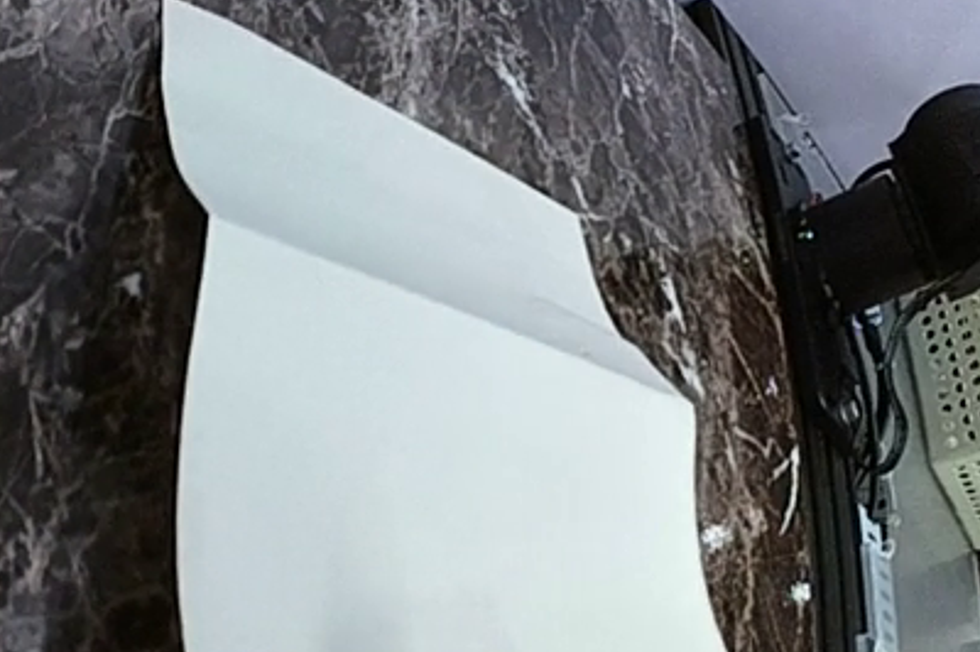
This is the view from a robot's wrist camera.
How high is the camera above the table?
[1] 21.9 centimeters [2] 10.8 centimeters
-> 2
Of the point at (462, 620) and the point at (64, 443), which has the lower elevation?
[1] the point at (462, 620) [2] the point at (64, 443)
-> 2
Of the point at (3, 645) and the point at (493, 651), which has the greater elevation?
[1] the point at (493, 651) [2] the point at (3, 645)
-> 1
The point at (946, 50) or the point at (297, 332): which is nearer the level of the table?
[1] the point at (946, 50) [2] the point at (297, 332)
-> 2
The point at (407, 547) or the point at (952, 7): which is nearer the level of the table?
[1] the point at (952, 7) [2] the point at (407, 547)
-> 2
